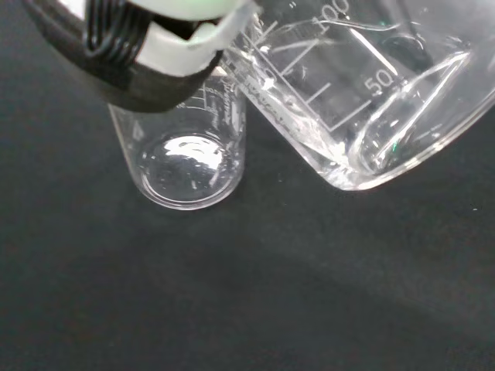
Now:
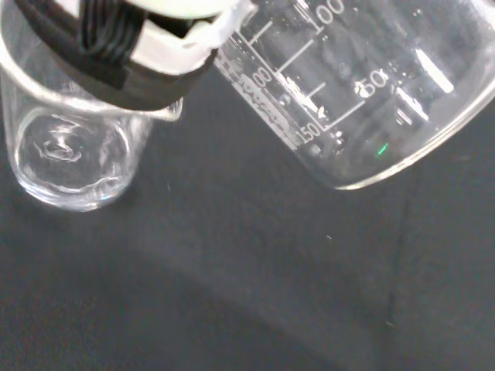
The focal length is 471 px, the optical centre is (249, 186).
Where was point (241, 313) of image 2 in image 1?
[378, 297]
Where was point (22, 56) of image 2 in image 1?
hidden
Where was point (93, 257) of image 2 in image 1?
[214, 251]
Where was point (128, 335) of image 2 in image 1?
[256, 323]
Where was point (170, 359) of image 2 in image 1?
[303, 346]
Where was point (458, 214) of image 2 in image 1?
out of view
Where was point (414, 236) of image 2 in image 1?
out of view
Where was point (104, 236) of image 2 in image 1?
[222, 231]
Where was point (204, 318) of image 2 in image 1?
[335, 304]
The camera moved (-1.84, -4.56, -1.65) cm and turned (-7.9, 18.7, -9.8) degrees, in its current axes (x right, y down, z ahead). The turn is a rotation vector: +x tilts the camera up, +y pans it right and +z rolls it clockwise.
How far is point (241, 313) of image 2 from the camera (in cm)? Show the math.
In image 1: (378, 297)
Lens distortion: small
Corrected for the turn = (378, 297) rotated by (7.9, -18.7, 9.8) degrees = (206, 234)
Disparity in y = 234 - 313 = -79 px
Pixels from centre = 234 - 186 = 48 px
Depth = (focal length * move down - pixels from centre * move ahead) / disparity = (471 * (-4.56) - 48 * (-1.65)) / (-79) = (-2147.76 - (-79.2)) / (-79) = -2068.56 / (-79) = 26.2 cm
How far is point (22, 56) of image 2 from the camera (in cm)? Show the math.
In image 1: hidden, so can't triangulate
Depth: about 19.7 cm
